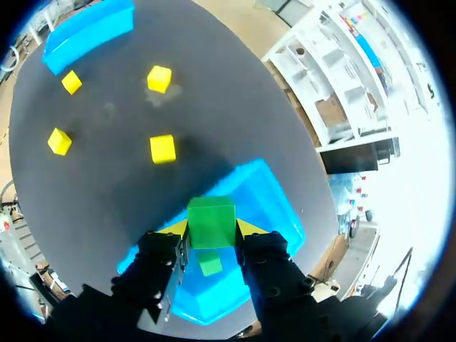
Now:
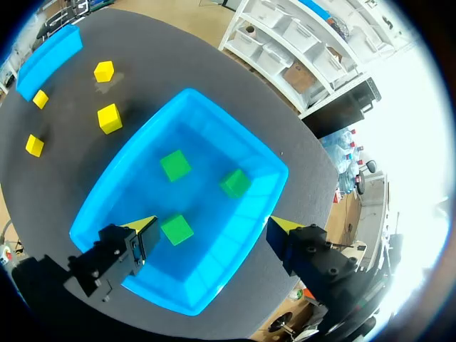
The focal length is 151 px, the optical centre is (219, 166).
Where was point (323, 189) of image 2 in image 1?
[321, 242]
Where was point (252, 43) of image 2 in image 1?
[298, 64]
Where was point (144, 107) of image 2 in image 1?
[201, 143]
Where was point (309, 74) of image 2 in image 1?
[342, 112]
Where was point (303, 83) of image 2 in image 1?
[333, 117]
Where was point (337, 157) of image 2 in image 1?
[341, 199]
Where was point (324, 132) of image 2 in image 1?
[336, 169]
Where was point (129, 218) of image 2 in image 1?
hidden
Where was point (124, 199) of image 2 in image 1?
hidden
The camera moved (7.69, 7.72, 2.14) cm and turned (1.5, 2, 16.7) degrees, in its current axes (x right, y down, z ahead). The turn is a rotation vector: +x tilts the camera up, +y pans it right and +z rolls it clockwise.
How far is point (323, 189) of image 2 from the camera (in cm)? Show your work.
In image 1: (321, 242)
Lens distortion: too large to triangulate
Depth ≈ 29.7 cm
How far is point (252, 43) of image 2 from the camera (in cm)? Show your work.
In image 1: (298, 64)
Lens distortion: too large to triangulate
Depth ≈ 102.3 cm
